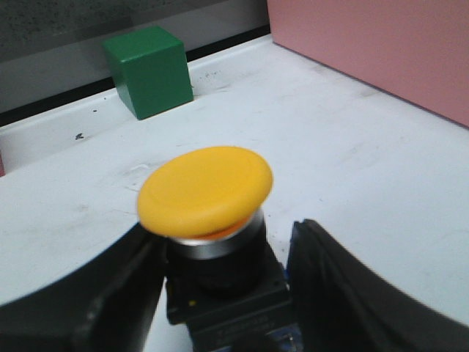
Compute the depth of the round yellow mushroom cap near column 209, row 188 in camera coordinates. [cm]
About 10.1 centimetres from the camera.
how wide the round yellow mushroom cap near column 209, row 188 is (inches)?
Probably around 1.6 inches.
